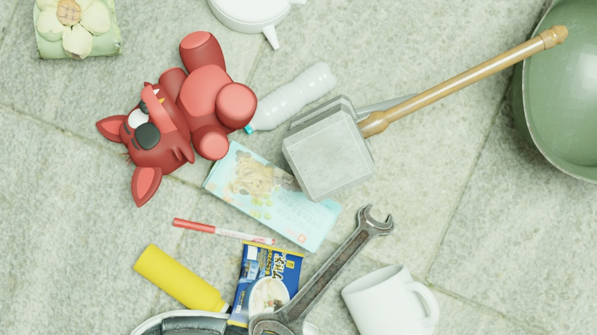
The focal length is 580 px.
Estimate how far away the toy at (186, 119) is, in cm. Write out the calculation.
Edge pixels: (131, 184), (256, 96)
True size: about 19.5 cm
Size in the image = sqrt((256 - 131)^2 + (184 - 96)^2) = 153 px
Distance = focal length * true size / size in the image = 580 * 19.5 / 153 = 73.9 cm
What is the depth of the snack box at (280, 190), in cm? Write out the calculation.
Edge pixels: (214, 162), (330, 231)
True size: about 17.9 cm
Size in the image = sqrt((330 - 214)^2 + (231 - 162)^2) = 135 px
Distance = focal length * true size / size in the image = 580 * 17.9 / 135 = 76.9 cm
